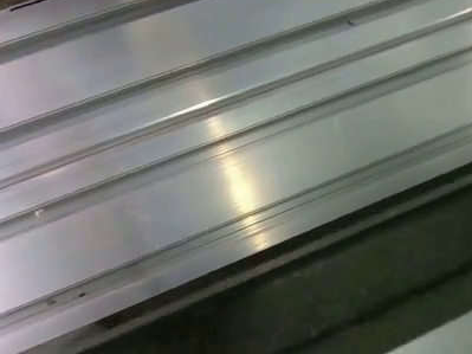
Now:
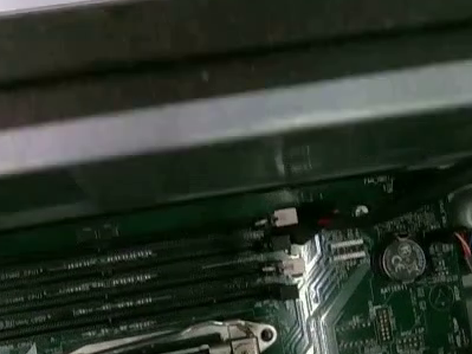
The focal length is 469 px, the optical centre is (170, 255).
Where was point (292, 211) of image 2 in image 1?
hidden
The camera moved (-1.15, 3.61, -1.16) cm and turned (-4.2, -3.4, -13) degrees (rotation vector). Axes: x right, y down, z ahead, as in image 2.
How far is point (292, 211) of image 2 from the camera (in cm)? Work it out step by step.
In image 1: hidden, so can't triangulate
Estimated depth ≈ 19.2 cm
